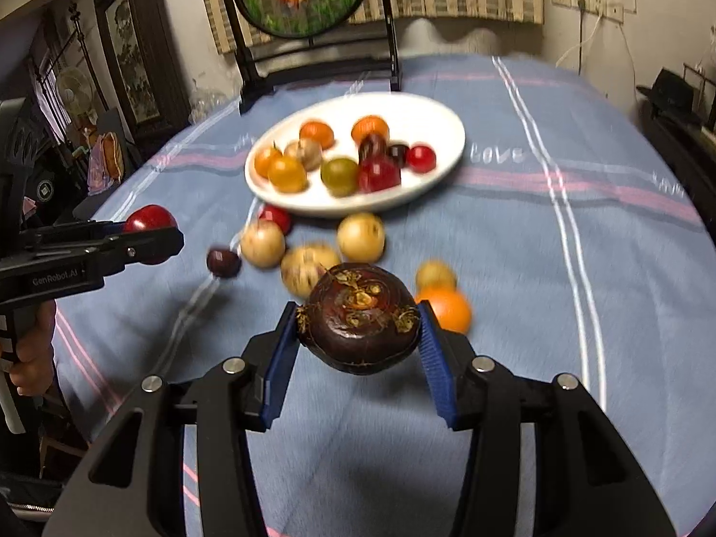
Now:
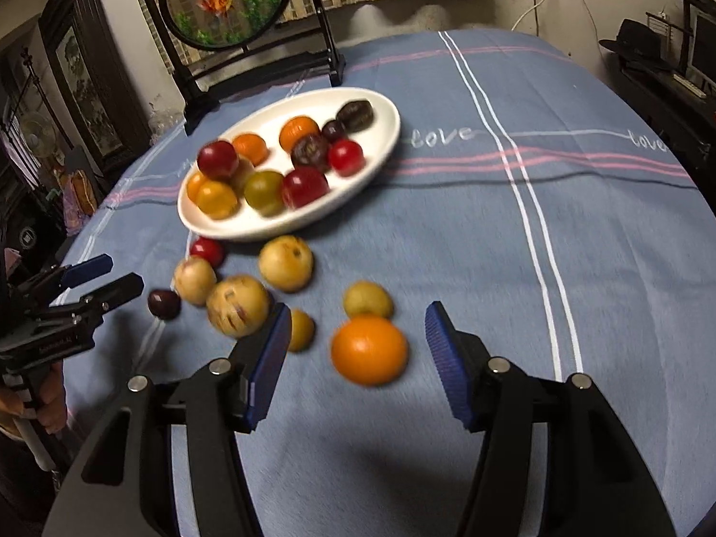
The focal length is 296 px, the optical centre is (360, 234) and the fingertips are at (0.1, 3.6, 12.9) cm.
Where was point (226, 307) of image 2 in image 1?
[305, 268]
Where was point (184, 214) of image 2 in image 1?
[254, 183]
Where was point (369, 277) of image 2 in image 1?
[435, 260]
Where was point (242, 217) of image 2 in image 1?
[311, 195]
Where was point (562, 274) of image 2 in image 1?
[590, 280]
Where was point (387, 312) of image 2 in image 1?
[453, 288]
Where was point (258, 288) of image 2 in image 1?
[335, 255]
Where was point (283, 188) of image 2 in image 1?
[360, 174]
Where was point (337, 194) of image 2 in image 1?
[410, 188]
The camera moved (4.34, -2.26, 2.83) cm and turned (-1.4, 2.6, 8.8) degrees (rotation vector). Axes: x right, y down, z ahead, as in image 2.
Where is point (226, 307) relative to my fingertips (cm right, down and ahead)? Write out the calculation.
In image 1: (305, 268)
Lens distortion: too large to triangulate
Estimated depth ≈ 17.3 cm
Right of the camera ≈ -8.7 cm
Down from the camera ≈ 4.8 cm
From the fingertips = (right, down, depth) - fingertips = (-8.7, 4.8, 17.3) - (0.1, 3.6, 12.9) = (-8.8, 1.2, 4.4) cm
Between the fingers? no
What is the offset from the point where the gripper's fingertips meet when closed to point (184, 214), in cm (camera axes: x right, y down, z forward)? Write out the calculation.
In image 1: (254, 183)
Lens distortion: too large to triangulate
Estimated depth ≈ 26.0 cm
Right of the camera ≈ -17.7 cm
Down from the camera ≈ -1.9 cm
From the fingertips = (right, down, depth) - fingertips = (-17.7, -1.9, 26.0) - (0.1, 3.6, 12.9) = (-17.8, -5.5, 13.1) cm
Between the fingers? no
